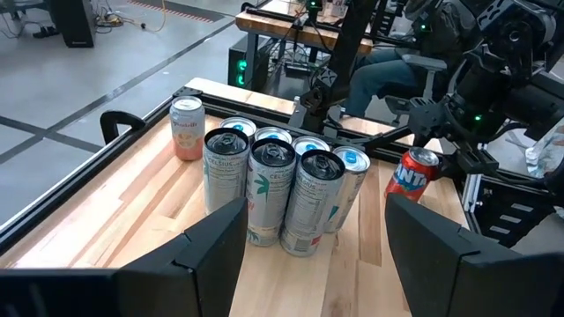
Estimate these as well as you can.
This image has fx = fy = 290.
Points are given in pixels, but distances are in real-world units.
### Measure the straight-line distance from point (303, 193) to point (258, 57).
That's roughly 1.78 m.

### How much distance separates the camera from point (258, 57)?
It's roughly 1.94 m from the lens.

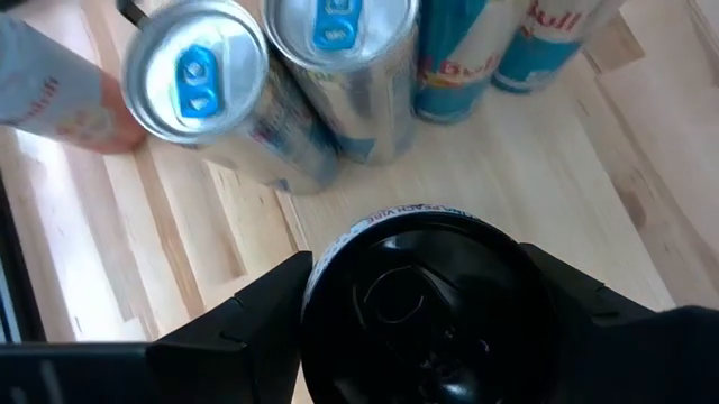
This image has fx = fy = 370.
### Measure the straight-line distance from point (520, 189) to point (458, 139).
That's roughly 0.05 m.

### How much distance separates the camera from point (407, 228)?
It's roughly 0.08 m from the lens.

